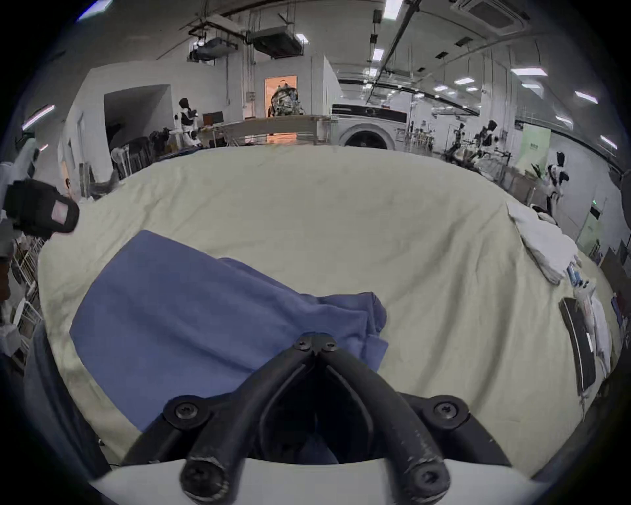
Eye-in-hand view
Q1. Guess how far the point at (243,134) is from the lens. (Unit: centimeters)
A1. About 122.3 centimeters.

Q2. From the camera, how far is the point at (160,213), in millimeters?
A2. About 275 millimeters.

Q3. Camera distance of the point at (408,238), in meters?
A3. About 0.218 meters.

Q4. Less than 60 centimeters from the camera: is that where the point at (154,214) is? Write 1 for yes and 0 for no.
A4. 1

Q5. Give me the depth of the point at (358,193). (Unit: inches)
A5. About 12.4 inches.

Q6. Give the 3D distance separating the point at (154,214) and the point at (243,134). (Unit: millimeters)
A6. About 1313 millimeters.

